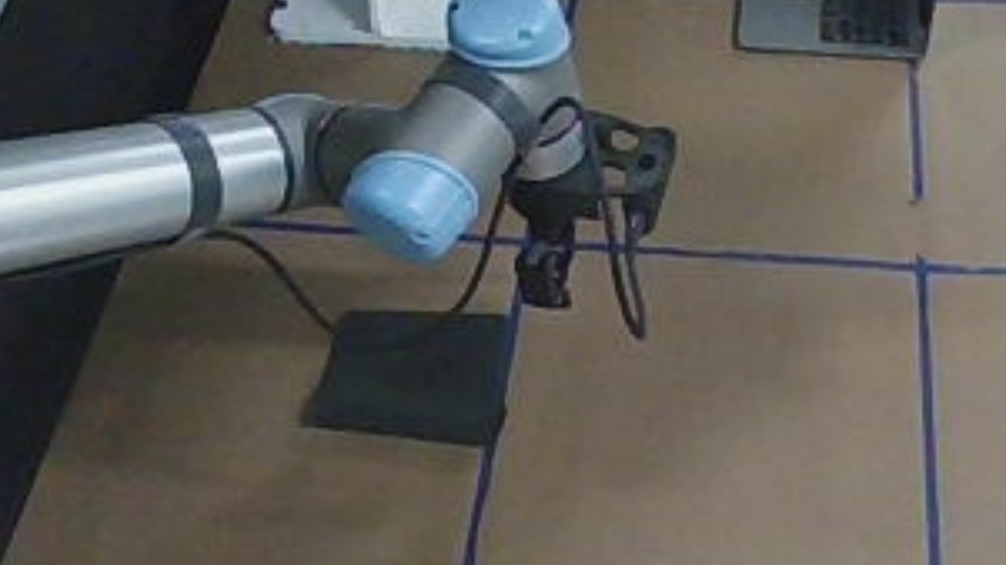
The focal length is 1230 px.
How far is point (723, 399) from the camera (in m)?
1.15
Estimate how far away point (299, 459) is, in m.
1.12
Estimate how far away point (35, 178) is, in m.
0.70
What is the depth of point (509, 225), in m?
1.27
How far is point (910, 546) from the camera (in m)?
1.06
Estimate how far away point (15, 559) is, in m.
1.06
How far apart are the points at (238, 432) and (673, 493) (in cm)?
40.3
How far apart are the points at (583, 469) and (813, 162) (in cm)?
42.8
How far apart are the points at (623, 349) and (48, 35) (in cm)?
65.8
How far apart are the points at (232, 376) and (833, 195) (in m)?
0.62
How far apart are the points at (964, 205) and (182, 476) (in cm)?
80.3
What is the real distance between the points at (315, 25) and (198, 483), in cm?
57.0
